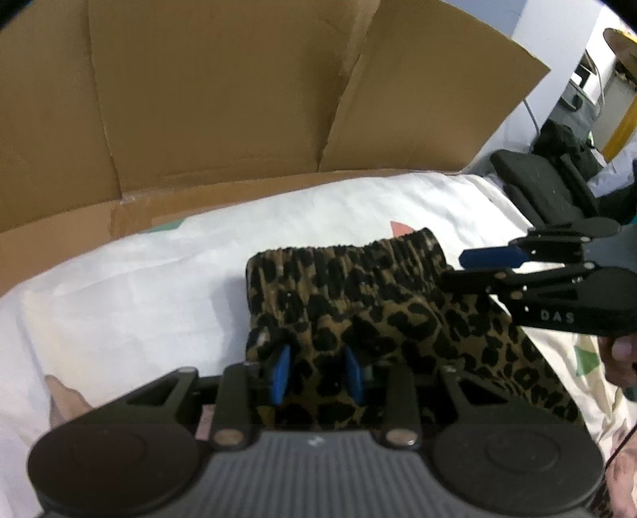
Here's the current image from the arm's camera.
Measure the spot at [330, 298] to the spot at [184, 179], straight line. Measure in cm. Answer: About 18.2 centimeters
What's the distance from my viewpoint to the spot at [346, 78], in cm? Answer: About 19.0 centimeters
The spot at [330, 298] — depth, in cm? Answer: About 14.7 centimeters
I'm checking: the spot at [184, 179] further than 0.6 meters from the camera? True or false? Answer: False
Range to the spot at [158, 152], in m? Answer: About 0.203 meters
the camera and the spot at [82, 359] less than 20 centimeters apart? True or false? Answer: True
